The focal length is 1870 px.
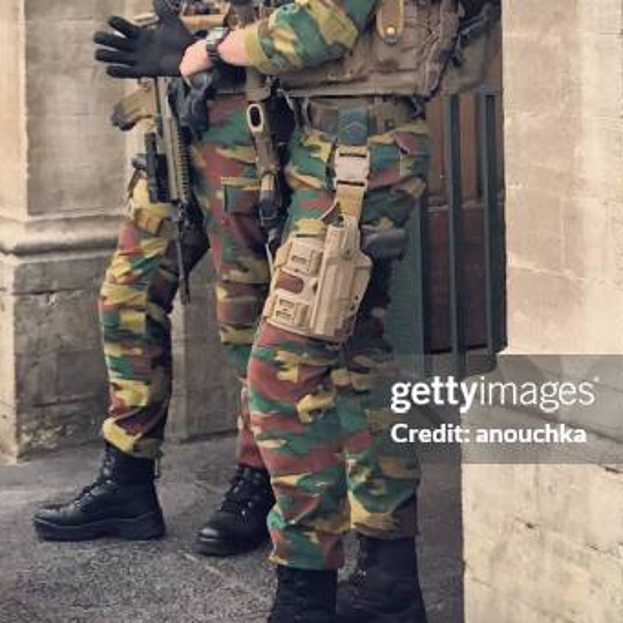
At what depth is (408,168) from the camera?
14.8ft

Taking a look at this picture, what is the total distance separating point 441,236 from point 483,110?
0.98 m

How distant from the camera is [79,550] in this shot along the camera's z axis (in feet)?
18.4

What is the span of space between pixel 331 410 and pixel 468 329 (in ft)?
11.0

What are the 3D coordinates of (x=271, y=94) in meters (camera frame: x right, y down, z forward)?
(-0.10, -0.55, 4.67)

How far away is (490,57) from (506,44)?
0.69m

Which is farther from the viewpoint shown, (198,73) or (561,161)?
(198,73)

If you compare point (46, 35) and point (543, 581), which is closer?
point (543, 581)

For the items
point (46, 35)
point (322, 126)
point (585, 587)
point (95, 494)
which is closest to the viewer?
point (585, 587)

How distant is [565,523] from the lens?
3.86 m

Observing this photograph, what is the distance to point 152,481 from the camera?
18.9ft

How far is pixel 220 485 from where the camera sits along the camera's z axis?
6311 millimetres

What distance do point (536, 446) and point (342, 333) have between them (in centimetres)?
62

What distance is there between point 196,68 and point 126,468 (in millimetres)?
1529

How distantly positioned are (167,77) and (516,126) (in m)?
1.60

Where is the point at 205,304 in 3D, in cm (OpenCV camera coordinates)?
(-39, -3, 685)

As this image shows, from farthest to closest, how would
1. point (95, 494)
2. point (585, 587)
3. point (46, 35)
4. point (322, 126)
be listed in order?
point (46, 35), point (95, 494), point (322, 126), point (585, 587)

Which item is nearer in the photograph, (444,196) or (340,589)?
(340,589)

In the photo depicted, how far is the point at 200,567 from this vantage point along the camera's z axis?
5.42 m

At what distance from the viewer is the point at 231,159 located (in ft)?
17.4

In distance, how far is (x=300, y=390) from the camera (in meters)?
4.41

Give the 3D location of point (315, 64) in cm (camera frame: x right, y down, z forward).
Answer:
(1, -58, 438)

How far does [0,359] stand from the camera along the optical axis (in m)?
6.82
